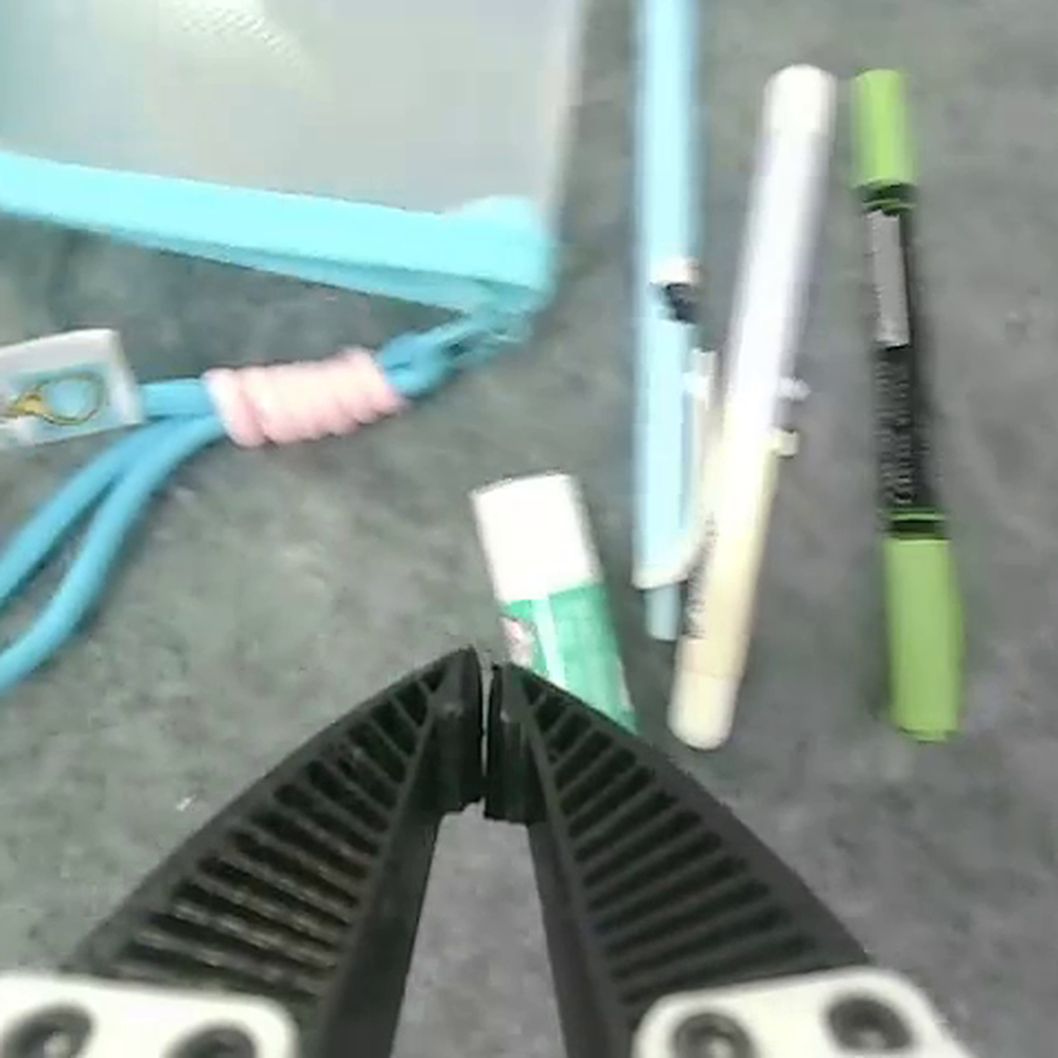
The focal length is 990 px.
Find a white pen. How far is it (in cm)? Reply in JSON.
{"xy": [750, 397], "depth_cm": 20.3}
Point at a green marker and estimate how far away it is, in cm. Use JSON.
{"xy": [895, 397], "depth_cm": 20.9}
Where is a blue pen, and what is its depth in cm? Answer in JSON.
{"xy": [666, 289], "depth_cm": 20.5}
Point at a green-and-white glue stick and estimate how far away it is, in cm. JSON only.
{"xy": [558, 594], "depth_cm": 18.8}
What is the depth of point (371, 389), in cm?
19.7
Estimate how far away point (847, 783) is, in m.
0.206
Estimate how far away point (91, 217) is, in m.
0.175
